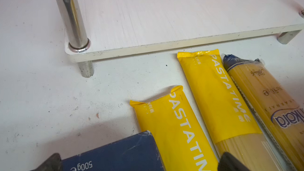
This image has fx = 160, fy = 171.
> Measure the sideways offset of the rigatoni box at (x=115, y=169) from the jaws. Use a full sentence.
The lateral offset of the rigatoni box at (x=115, y=169) from the gripper fingertips is 0.020 metres left.
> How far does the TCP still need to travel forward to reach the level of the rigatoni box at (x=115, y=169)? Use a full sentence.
Only counting the approach direction, the rigatoni box at (x=115, y=169) is forward of the fingertip plane by 0.028 metres.
